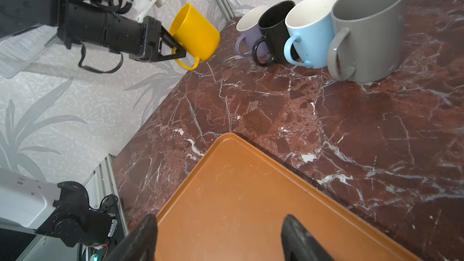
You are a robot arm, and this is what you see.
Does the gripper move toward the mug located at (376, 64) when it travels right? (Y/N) Y.
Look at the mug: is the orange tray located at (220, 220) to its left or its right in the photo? Left.
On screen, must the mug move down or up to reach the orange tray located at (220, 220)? Down.
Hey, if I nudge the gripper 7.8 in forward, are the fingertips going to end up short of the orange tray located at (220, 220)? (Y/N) N.
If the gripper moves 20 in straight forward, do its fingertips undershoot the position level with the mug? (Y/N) N.
